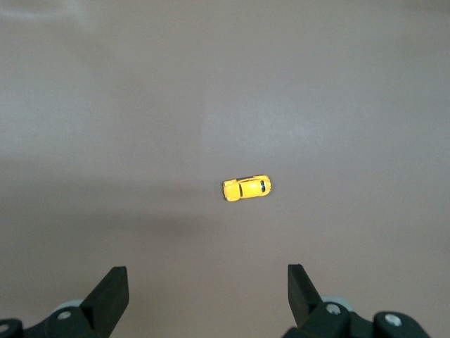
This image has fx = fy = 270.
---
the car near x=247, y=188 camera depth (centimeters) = 59.8
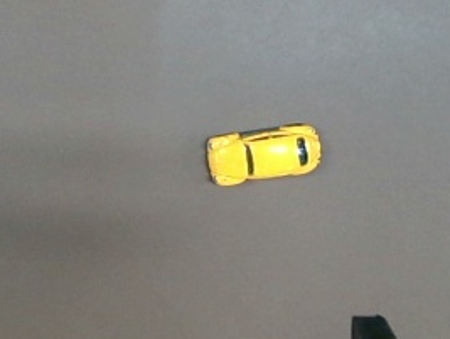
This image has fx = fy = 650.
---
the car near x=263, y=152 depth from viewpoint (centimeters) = 60.6
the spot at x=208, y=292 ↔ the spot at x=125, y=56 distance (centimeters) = 24.6
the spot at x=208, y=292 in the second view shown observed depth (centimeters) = 66.1
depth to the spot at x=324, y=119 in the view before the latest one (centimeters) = 62.2
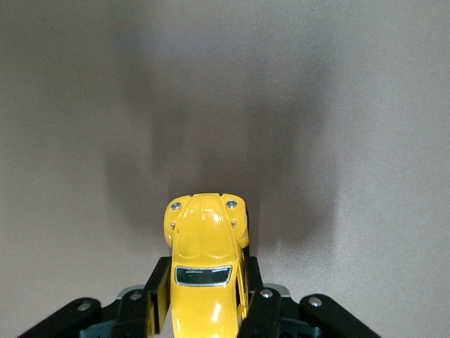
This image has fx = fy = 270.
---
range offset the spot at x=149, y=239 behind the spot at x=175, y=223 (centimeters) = 3.1
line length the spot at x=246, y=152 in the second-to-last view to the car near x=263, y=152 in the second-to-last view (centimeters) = 1.6
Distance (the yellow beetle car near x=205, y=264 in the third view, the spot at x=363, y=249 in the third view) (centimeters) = 9.0
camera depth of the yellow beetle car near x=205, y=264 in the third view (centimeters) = 13.3
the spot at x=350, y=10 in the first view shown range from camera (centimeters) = 60.6
